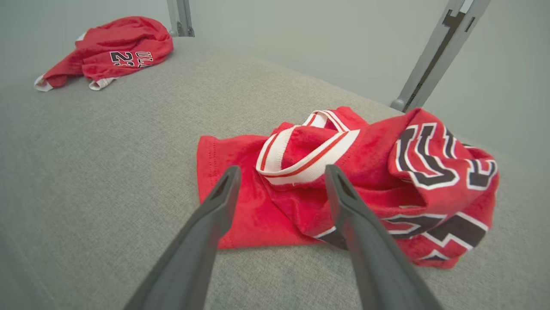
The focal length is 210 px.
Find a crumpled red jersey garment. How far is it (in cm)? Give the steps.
Position in the image: (378, 176)
Opposite edges: (197, 167), (495, 194)
Size in pixels = sqrt((495 - 197)^2 + (194 - 167)^2) = 299 px
Real size ≈ 22.0 cm
Distance from the camera = focal length * real size / size in pixels = 210 * 22.0 / 299 = 15.5 cm
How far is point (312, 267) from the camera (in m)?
0.17
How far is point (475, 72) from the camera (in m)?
0.54
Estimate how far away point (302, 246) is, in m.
0.18
